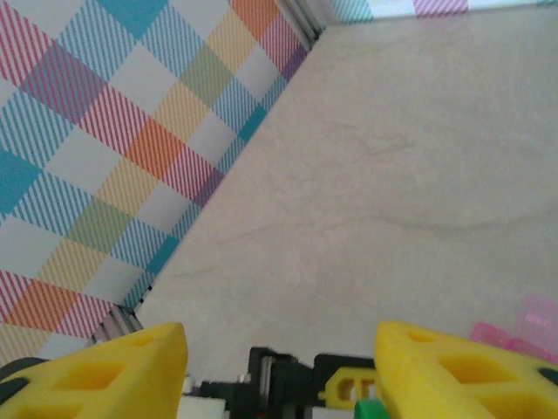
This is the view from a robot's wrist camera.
Measured against the claw, the pink pill box @ (523,327) lies right.
To be level with the pink pill box @ (523,327), the gripper must still advance 6.4 inches.
